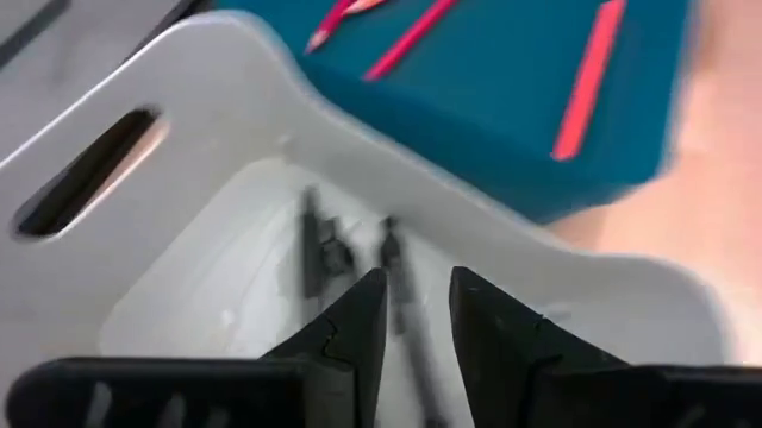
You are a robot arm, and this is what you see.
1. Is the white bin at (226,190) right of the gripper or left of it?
left
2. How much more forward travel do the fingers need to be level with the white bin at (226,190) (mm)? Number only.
86
